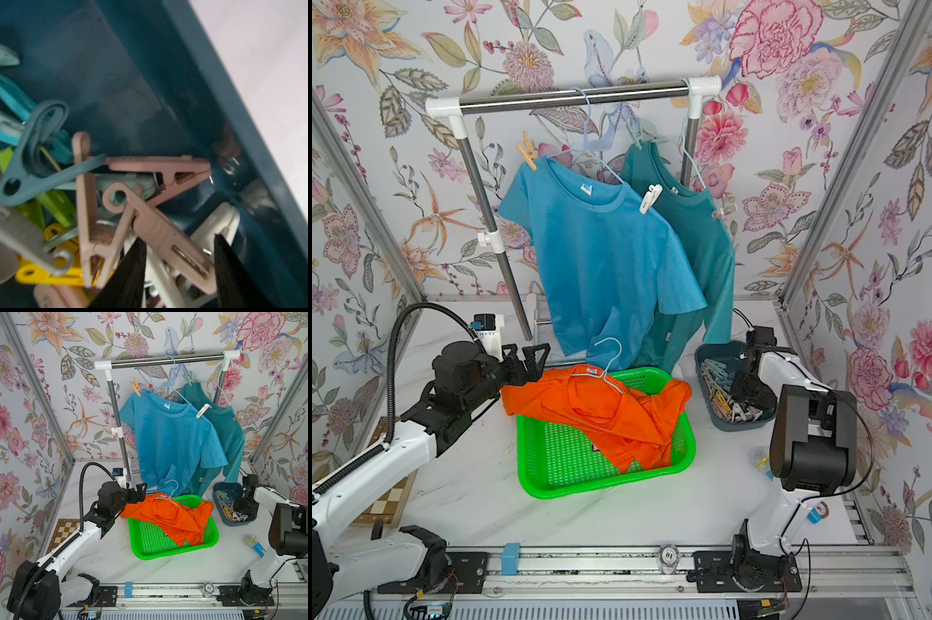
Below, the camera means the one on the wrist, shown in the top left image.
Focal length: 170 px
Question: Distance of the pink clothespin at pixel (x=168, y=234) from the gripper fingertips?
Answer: 1.3 cm

